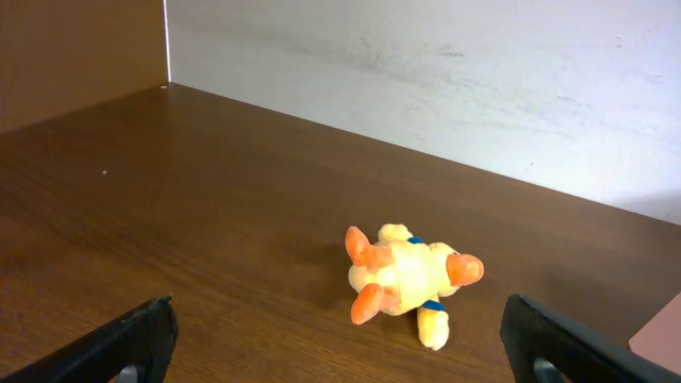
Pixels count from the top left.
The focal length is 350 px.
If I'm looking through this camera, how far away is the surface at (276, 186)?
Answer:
45.1 centimetres
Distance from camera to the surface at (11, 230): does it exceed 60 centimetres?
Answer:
Nope
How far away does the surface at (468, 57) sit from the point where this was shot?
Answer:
53.0 centimetres
